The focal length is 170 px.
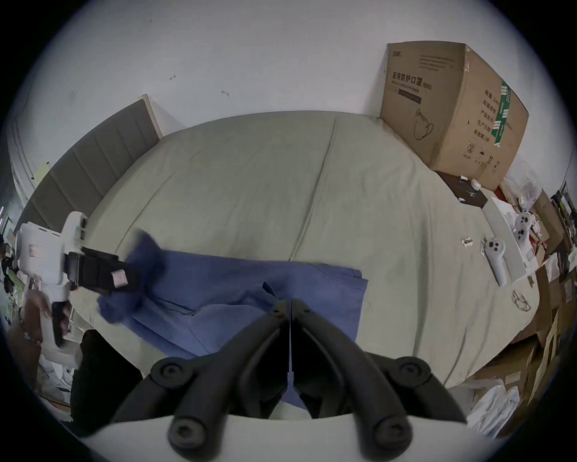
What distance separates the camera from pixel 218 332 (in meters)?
0.182

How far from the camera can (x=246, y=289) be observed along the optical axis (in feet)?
0.747

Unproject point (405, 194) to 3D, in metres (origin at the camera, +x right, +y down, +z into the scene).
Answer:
(0.294, -0.093, 0.356)

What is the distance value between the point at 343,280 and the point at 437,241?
0.803 ft

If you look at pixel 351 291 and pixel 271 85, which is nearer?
pixel 351 291

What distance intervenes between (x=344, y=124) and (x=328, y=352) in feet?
2.733

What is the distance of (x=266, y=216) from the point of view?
0.330 m

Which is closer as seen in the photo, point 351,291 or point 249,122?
point 351,291

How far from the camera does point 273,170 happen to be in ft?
1.401

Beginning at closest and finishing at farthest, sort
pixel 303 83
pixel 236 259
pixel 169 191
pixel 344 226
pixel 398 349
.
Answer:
1. pixel 398 349
2. pixel 236 259
3. pixel 344 226
4. pixel 169 191
5. pixel 303 83

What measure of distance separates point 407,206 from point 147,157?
116.7cm

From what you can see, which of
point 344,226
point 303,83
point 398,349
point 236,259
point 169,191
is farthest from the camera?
point 303,83

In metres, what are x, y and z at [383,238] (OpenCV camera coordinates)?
(0.176, 0.014, 0.283)

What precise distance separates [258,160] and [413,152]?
591 mm

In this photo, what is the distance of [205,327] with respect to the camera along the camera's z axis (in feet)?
0.621

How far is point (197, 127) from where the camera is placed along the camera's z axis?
835 millimetres

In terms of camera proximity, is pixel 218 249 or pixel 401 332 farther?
pixel 218 249

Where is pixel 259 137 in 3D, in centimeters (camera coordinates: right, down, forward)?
(-11.0, -35.8, 58.2)

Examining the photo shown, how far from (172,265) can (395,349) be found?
15.45 inches

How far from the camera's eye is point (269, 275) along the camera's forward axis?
0.775ft

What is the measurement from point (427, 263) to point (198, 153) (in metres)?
0.778

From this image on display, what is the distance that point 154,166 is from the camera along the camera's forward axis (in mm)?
564

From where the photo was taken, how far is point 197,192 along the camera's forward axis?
39.8 centimetres
